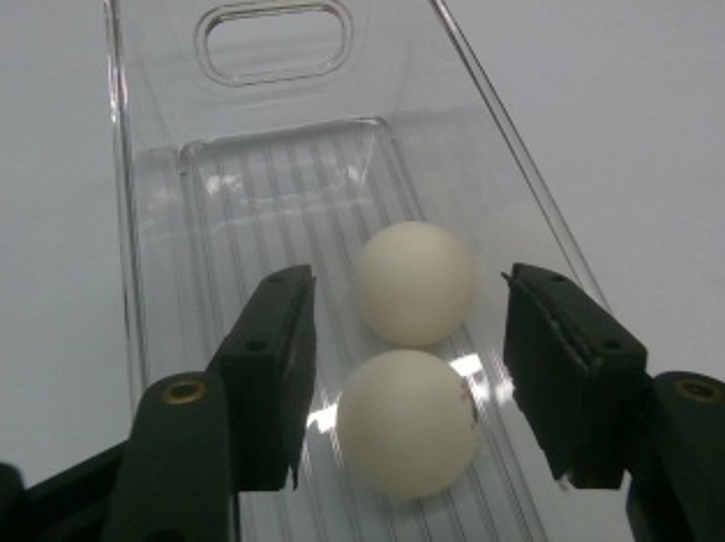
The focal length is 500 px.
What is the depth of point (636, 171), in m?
0.226
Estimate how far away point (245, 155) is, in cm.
21.3
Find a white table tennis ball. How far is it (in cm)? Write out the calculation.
Position in the image: (414, 266)
Edges: (356, 283), (474, 283)
Size in the image = 474 - 356 = 118 px
Real size ~ 3.6 cm
Distance = focal length * real size / size in the image = 500 * 3.6 / 118 = 15.3 cm
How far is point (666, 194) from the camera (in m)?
0.221
